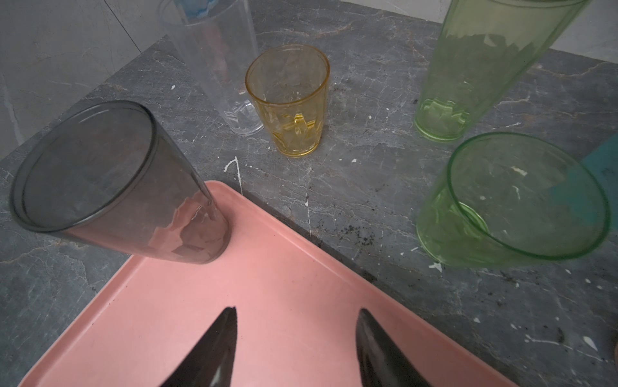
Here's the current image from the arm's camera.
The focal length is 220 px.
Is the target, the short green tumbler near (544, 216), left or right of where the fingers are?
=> right
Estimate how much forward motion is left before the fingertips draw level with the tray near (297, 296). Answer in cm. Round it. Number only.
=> 8
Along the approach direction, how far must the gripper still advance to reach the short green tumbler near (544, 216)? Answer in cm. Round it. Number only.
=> 7
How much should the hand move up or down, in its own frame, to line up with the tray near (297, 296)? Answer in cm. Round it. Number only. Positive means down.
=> 9
